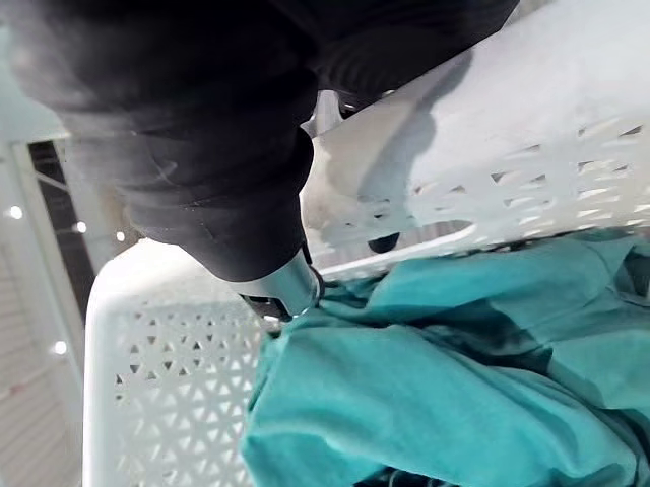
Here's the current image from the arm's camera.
The nearer to the camera, of the spot at pixel (x=89, y=441) and the teal garment at pixel (x=456, y=366), is the teal garment at pixel (x=456, y=366).
In camera coordinates, the spot at pixel (x=340, y=372) has a depth of 14.7 cm.
As for the spot at pixel (x=630, y=136) and the spot at pixel (x=207, y=332), the farther away is the spot at pixel (x=207, y=332).
